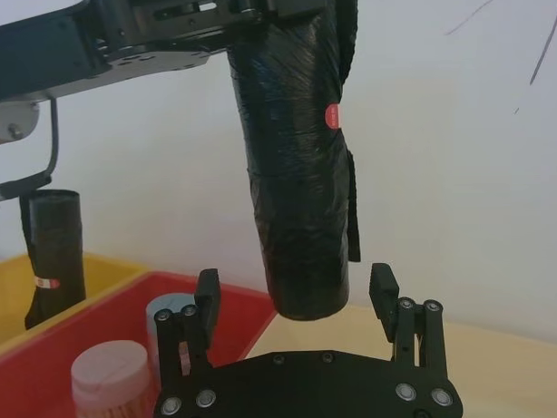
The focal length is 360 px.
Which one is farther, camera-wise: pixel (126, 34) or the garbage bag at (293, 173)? That's the garbage bag at (293, 173).
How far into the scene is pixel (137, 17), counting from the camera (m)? 0.118 metres or so.
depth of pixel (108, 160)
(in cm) Depth: 48.0 centimetres.
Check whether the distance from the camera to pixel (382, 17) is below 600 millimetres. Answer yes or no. yes
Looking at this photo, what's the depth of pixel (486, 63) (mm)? The depth is 311 millimetres.
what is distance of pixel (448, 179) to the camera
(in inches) I'd say 13.3 inches.
